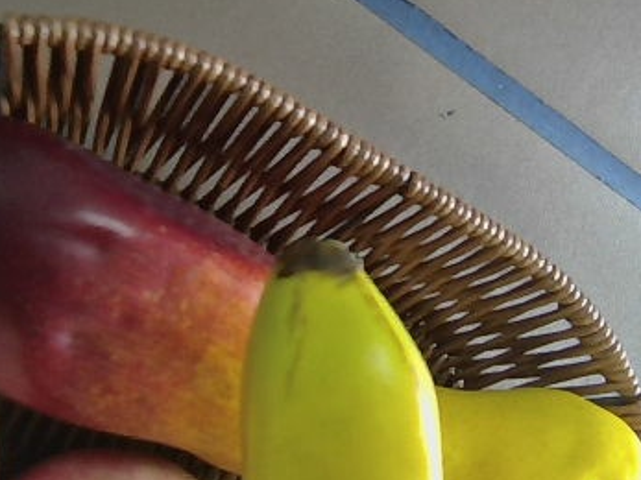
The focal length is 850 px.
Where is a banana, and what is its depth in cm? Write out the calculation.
Pixel: (340, 397)
Opposite edges: (244, 439), (438, 439)
Size in the image = 438 - 244 = 194 px
Physical size ≈ 2.6 cm
Distance = focal length · physical size / size in the image = 850 · 2.6 / 194 = 11.4 cm
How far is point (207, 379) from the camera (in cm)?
19.6
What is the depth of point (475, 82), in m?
0.28
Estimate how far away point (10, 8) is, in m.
0.23
